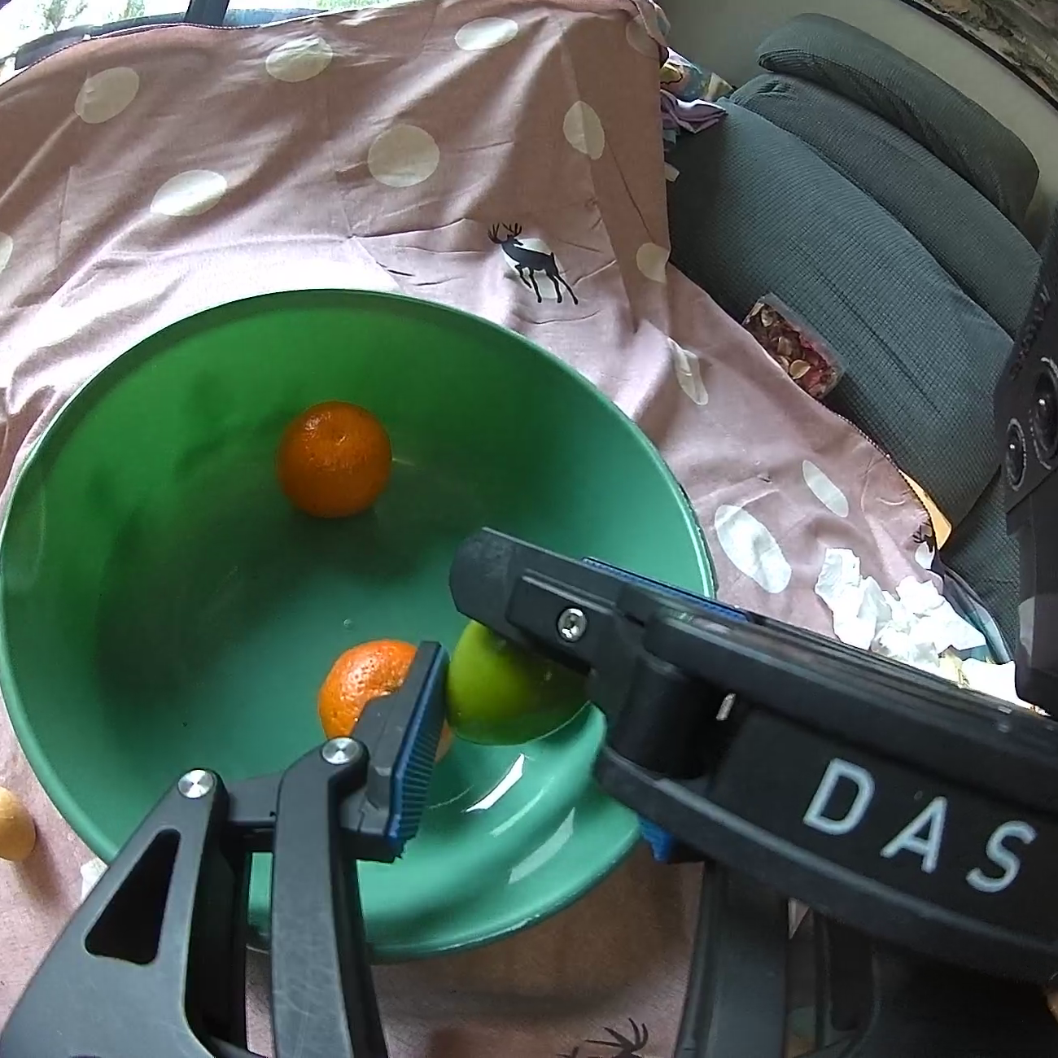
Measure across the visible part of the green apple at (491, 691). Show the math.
Actual size ≈ 2.7 cm
Edges: (448, 670), (562, 728)
Size in pixels = √((562 - 448)² + (728 - 670)²) = 128 px
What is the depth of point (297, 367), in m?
0.174
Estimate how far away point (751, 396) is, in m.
0.483
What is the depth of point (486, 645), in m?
0.099
